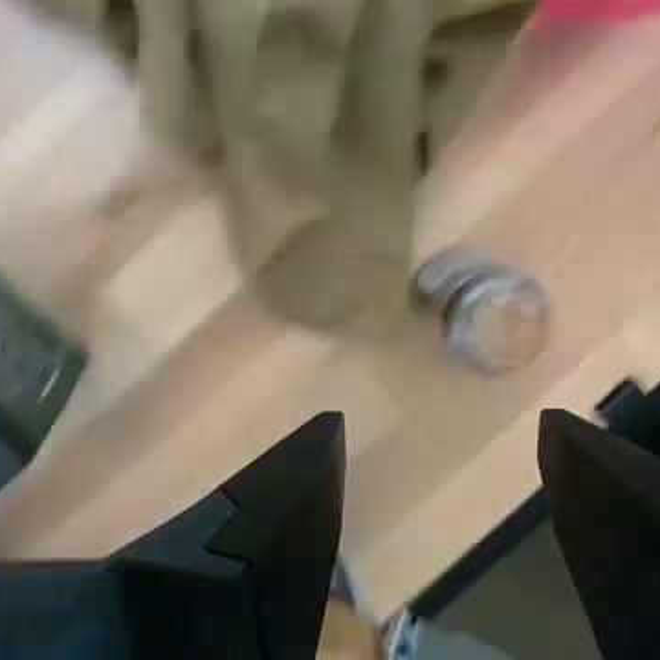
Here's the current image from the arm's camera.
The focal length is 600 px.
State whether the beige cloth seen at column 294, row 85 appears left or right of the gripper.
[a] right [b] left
b
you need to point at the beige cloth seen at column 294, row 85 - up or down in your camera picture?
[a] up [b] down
a
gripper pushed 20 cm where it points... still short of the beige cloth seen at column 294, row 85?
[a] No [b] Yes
a
